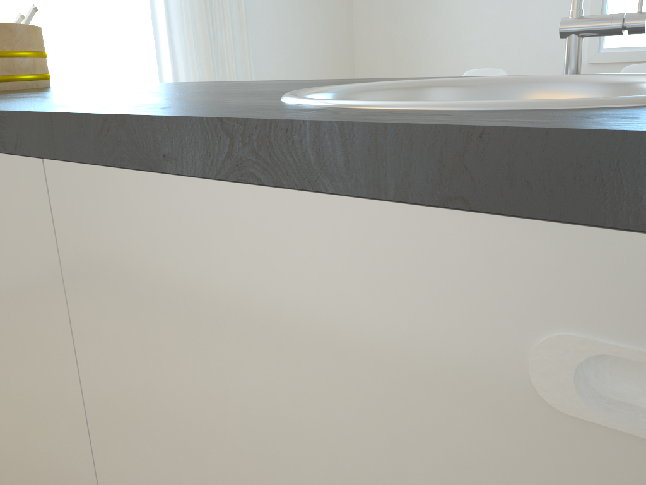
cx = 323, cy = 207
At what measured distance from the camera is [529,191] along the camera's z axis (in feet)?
0.81

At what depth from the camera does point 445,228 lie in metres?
0.27

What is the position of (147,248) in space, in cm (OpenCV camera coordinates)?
(-13, 3, 43)

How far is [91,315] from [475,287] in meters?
0.37

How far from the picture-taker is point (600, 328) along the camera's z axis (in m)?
0.24

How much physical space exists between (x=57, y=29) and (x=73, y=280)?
8.99 feet

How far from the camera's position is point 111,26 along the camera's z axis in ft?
10.0

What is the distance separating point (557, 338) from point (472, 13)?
170 inches

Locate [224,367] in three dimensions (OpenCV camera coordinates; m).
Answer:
(-0.07, 0.12, 0.40)

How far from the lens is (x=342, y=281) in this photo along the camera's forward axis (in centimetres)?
32

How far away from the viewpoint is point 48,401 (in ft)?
1.96

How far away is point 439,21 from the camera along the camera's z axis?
4335mm

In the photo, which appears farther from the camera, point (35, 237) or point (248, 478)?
point (35, 237)

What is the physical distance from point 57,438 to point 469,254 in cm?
54

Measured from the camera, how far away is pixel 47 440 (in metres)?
0.62

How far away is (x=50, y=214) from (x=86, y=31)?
2.80 meters

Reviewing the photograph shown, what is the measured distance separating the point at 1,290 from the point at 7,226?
0.09 meters

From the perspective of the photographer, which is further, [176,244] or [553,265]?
[176,244]

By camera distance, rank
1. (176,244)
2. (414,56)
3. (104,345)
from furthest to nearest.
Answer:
(414,56), (104,345), (176,244)

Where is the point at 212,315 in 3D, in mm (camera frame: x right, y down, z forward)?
(-78, 77, 398)

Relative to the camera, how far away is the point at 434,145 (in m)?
0.27

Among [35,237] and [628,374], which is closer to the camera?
[628,374]

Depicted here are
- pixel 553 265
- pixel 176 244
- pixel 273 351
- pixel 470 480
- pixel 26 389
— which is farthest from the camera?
pixel 26 389
